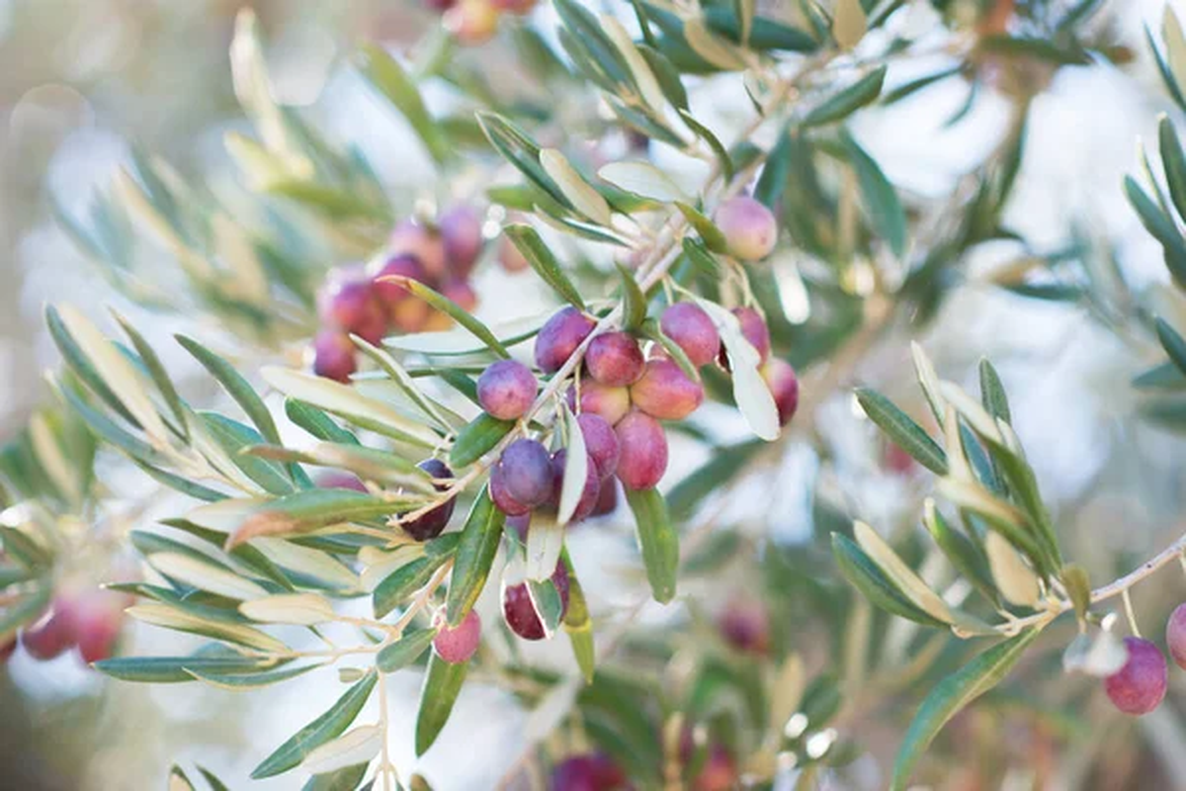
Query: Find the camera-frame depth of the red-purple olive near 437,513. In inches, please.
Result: Around 16.5 inches.
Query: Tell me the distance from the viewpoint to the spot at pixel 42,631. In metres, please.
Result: About 0.541 metres.
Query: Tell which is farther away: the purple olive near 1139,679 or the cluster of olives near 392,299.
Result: the cluster of olives
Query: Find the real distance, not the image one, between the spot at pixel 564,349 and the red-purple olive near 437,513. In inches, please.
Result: Just about 2.0 inches.
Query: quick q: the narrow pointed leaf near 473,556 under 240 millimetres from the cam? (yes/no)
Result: No
